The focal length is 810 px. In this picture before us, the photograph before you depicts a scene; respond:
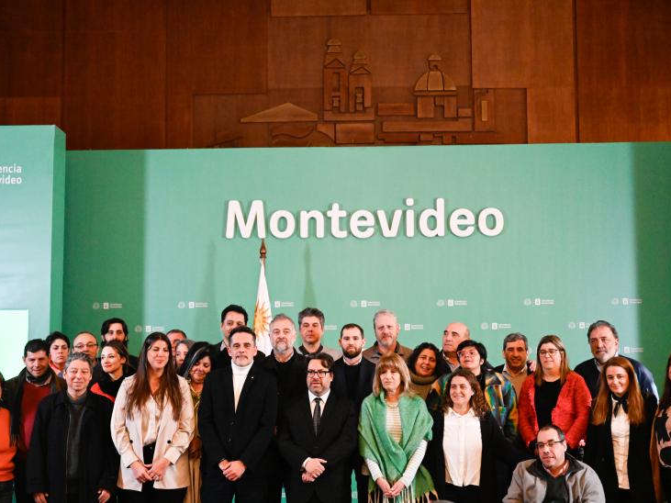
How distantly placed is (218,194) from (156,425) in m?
3.16

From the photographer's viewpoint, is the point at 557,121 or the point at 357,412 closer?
the point at 357,412

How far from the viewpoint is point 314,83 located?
8.12 meters

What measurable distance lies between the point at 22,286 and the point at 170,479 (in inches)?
121

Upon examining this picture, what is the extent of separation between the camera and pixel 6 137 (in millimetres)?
6986

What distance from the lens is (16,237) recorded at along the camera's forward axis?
6.90 meters

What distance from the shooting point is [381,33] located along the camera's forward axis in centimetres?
812

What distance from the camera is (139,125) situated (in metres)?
8.19

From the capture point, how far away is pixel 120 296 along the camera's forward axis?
725cm

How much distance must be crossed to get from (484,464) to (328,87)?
4648 mm

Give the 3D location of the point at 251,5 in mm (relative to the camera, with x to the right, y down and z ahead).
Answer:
(-851, -2511, 8214)

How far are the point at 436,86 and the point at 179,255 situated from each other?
3031 millimetres

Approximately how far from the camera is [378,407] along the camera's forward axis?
4.55 metres

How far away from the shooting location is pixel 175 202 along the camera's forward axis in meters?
7.32

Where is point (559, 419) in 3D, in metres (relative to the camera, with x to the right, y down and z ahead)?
(1.32, 0.99, 4.78)

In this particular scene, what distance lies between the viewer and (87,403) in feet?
15.0

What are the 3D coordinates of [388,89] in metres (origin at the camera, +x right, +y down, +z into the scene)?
(0.53, -1.62, 8.06)

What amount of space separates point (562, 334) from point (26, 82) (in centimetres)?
586

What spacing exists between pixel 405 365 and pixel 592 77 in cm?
472

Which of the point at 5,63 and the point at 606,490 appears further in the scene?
the point at 5,63

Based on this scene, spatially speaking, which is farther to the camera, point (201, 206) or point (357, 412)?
point (201, 206)
